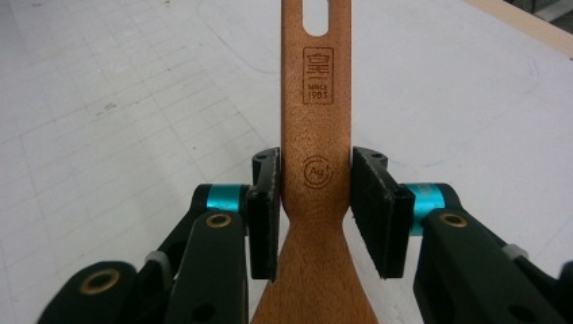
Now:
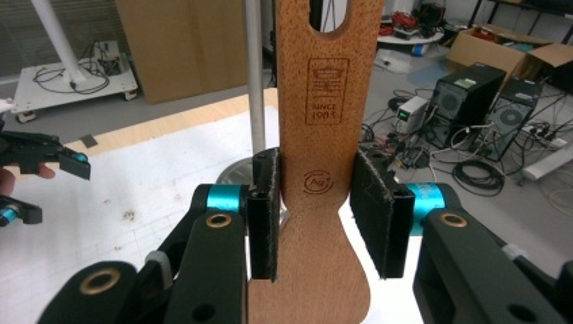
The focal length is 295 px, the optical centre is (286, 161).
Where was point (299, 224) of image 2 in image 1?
moved
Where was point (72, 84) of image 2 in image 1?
out of view
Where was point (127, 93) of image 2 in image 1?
out of view
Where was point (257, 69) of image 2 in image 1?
out of view
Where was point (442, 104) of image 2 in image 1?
out of view
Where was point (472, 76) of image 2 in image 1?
out of view
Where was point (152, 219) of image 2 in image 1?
out of view
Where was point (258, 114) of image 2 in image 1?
out of view
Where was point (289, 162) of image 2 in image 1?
moved
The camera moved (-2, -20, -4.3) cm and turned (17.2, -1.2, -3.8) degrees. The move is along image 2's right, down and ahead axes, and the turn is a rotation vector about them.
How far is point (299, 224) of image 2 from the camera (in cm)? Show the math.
In image 1: it moved, so can't triangulate
Estimated depth ≈ 10.4 cm
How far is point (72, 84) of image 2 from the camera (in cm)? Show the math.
In image 1: out of view, so can't triangulate
Estimated depth ≈ 188.8 cm
